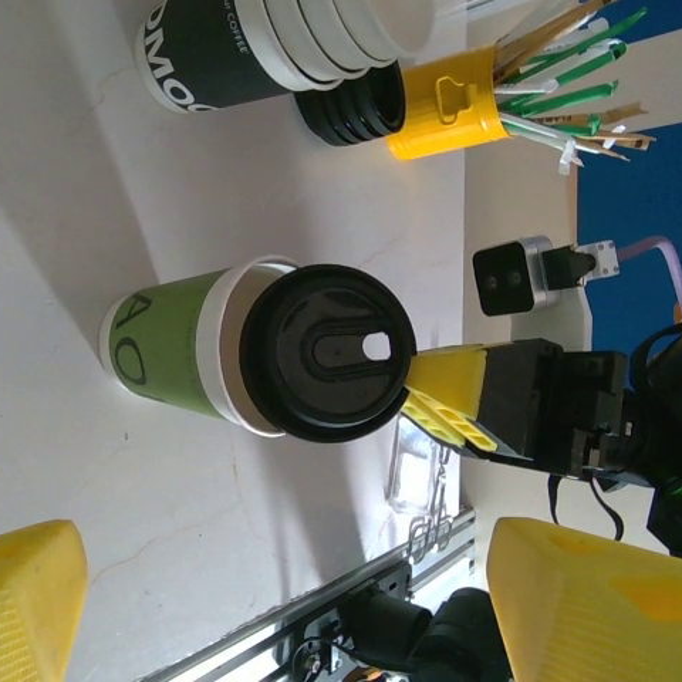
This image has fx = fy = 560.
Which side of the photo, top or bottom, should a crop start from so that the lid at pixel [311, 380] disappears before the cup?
bottom
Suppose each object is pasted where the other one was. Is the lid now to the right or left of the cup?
left
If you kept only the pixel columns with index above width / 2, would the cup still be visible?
no
